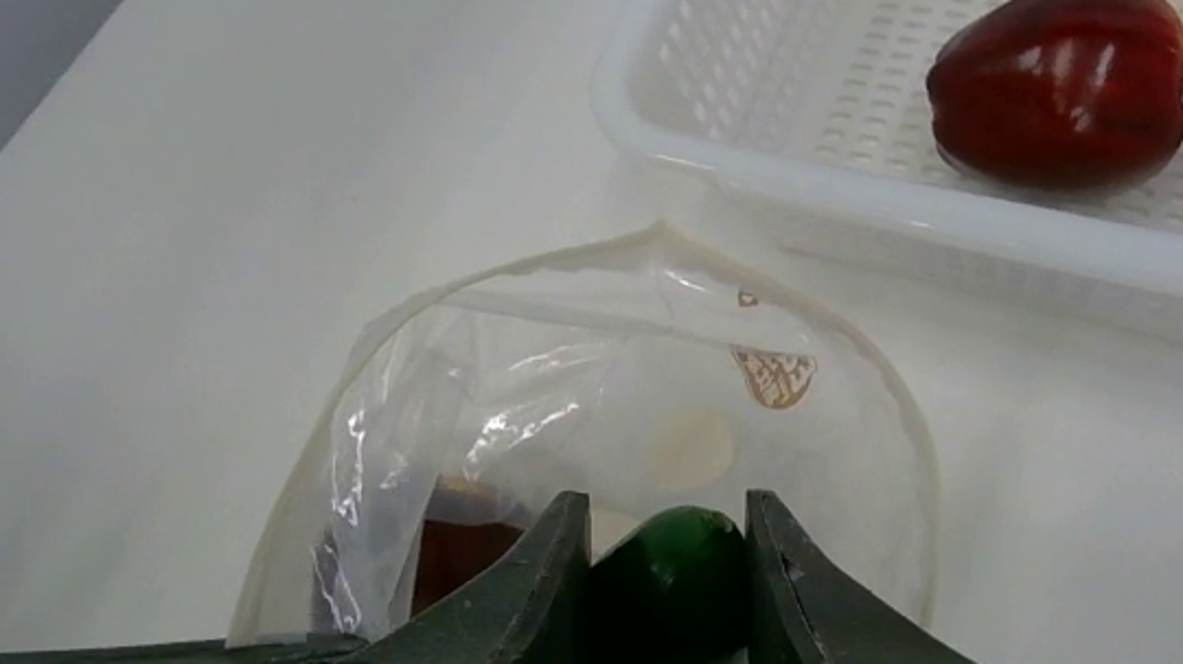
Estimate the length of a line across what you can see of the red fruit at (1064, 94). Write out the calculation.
Actual size ≈ 7.3 cm
Edge pixels: (1014, 1), (1116, 188)
Apparent size = √((1116 - 1014)² + (188 - 1)²) = 213 px
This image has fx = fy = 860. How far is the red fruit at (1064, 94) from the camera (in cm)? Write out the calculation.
Depth = focal length × actual size / apparent size = 860 × 7.3 / 213 = 29.5 cm
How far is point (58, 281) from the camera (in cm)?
46.1
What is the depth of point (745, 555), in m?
0.13
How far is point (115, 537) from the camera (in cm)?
38.2
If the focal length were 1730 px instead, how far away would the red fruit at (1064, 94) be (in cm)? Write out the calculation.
Depth = focal length × actual size / apparent size = 1730 × 7.3 / 213 = 59.3 cm
